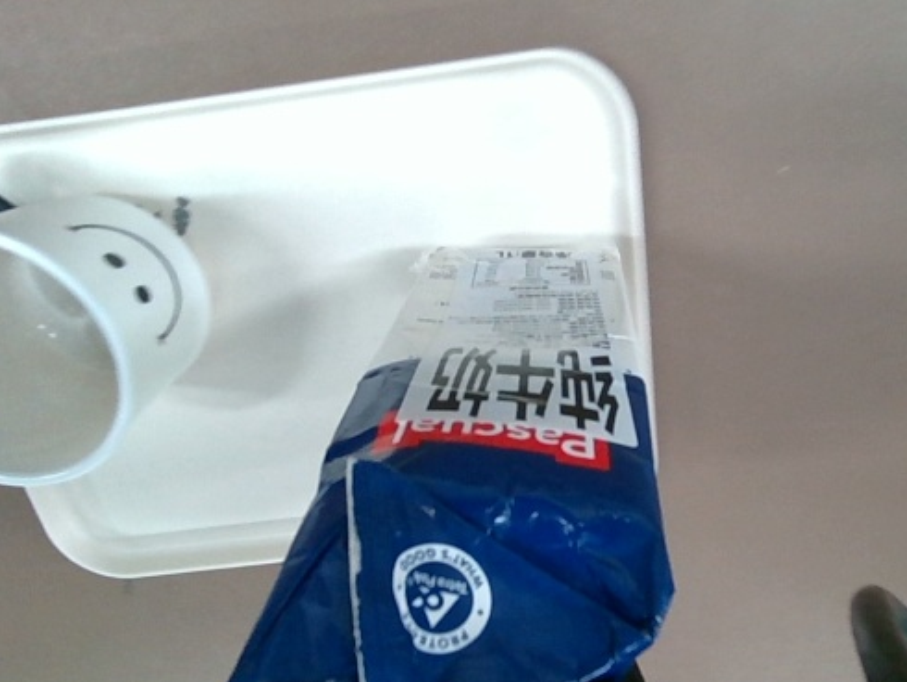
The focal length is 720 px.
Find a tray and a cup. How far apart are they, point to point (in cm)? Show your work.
Tray: at (310, 193), depth ≈ 30.3 cm
Cup: at (30, 338), depth ≈ 30.5 cm
Gap across the image ≈ 13.6 cm
Depth gap = 30.5 - 30.3 = 0.2 cm
Distance = √(gap across the image² + depth gap²) = √(13.6² + 0.2²) = 13.6 cm
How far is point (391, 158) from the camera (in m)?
0.30
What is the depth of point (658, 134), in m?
0.30
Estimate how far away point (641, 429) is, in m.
0.15
